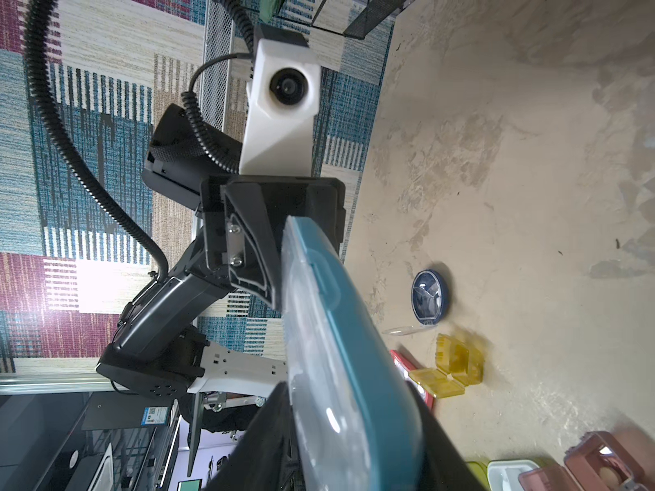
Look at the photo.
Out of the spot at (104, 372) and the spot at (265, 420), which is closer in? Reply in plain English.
The spot at (265, 420) is closer.

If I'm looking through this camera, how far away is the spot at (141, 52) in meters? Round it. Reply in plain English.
Depth: 0.60 m.

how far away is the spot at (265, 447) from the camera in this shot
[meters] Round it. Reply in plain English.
0.07 m.

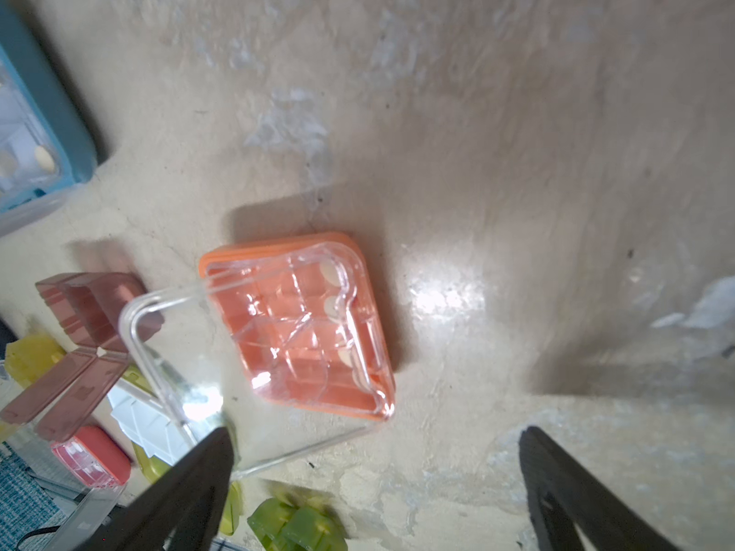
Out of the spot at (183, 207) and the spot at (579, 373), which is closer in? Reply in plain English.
The spot at (579, 373) is closer.

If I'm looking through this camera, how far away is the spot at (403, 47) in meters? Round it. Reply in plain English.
Depth: 0.08 m.

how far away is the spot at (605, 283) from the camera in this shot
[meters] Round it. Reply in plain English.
0.08 m.

